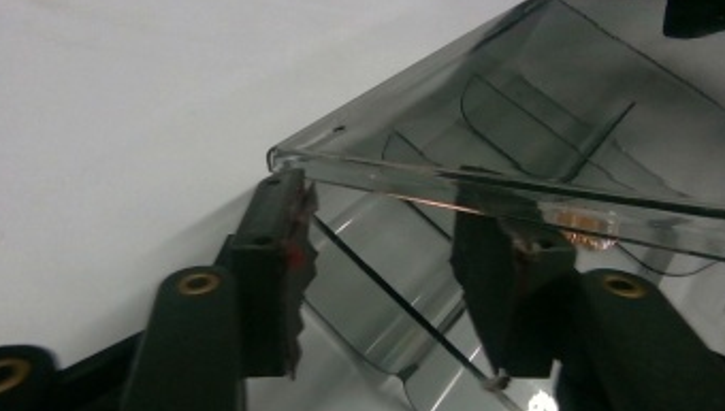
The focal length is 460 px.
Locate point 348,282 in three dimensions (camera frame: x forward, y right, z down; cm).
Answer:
(16.1, -0.5, 2.6)

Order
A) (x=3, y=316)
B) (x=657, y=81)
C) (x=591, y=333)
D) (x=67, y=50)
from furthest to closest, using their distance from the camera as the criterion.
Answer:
(x=657, y=81) → (x=67, y=50) → (x=3, y=316) → (x=591, y=333)

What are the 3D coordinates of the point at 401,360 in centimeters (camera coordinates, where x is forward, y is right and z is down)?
(15.0, 1.2, 5.0)

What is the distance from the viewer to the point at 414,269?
17.1 cm

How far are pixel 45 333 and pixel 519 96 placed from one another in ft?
0.743

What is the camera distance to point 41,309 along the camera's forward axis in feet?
0.437

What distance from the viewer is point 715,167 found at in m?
0.218

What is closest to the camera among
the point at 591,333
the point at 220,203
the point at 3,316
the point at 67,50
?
the point at 591,333

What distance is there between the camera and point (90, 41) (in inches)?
7.73

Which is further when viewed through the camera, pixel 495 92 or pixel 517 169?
pixel 495 92

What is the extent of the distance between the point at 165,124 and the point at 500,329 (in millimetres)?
154

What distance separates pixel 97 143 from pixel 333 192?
9.2cm

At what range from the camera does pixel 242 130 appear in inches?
7.47

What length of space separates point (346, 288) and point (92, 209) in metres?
0.091

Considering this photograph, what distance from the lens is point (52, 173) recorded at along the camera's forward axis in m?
0.158

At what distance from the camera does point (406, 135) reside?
0.679 feet

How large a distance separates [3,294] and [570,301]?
0.152 meters

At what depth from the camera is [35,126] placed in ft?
0.546

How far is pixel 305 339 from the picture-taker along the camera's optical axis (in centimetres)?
14.8

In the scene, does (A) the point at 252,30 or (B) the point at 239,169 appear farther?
(A) the point at 252,30

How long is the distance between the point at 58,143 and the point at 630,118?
0.252 m

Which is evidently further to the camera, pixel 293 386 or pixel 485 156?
pixel 485 156

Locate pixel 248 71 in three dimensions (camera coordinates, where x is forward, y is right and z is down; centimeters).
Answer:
(21.0, -5.3, -6.2)
